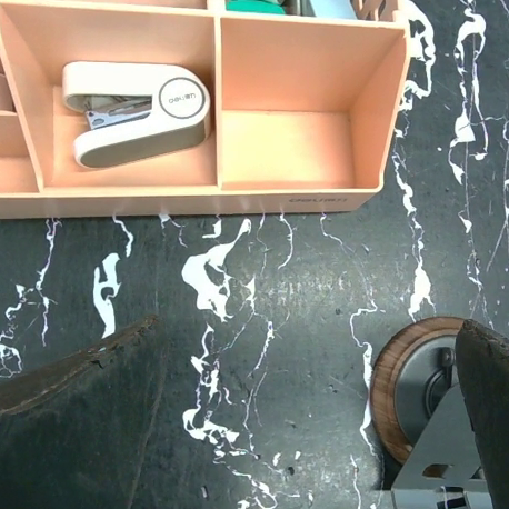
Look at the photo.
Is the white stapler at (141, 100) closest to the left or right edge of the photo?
Left

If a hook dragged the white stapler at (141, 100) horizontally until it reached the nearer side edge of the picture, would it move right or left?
Left

